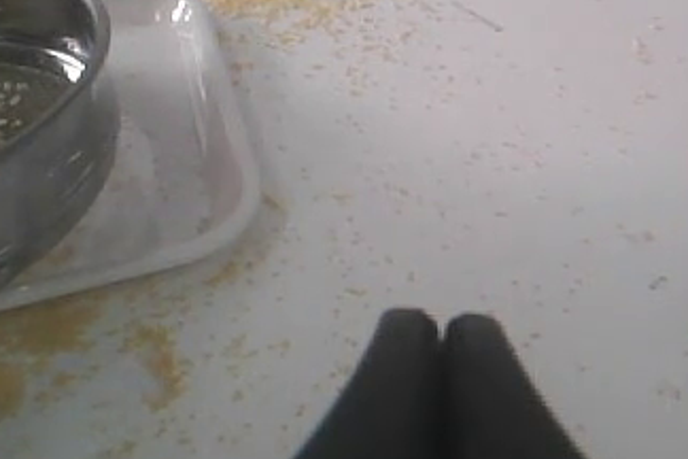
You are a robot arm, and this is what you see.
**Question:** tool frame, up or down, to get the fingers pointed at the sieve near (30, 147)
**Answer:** Move the gripper down.

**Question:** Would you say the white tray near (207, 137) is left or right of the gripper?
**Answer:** Left, I think.

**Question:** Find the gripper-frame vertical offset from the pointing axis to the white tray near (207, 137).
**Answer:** Shift 8.6 cm down.

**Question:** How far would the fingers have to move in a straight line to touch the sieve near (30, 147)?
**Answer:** It's 24.8 cm.

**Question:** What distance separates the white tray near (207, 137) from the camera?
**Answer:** Estimated at 42.2 cm.

